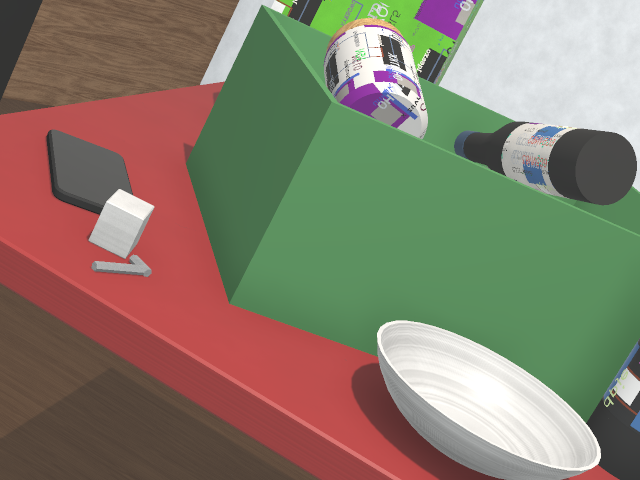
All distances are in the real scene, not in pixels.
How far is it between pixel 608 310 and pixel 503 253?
110 mm

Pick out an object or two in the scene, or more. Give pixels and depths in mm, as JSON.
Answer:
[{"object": "bowl", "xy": [482, 406], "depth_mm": 922}, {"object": "hex key", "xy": [123, 268], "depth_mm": 848}]

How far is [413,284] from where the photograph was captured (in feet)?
3.021

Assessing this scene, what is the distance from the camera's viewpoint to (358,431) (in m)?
0.800

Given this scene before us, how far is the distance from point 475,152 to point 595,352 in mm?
252

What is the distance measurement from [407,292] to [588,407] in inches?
7.98

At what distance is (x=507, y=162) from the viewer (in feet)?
3.497

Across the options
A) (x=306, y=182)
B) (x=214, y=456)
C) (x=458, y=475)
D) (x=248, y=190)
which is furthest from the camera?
(x=214, y=456)

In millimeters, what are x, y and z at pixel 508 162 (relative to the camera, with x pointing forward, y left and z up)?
(1064, -167, 68)

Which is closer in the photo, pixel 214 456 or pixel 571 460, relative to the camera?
pixel 571 460

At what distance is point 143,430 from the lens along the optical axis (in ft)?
8.003

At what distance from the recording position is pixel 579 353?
0.980 meters

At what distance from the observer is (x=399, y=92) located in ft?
3.085

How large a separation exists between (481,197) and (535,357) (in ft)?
0.505

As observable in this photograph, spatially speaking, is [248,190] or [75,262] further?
[248,190]

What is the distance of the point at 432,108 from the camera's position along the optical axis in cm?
118.5

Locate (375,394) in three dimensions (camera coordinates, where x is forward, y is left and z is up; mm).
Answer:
(871, -40, -112)

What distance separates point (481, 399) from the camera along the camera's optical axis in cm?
92.6
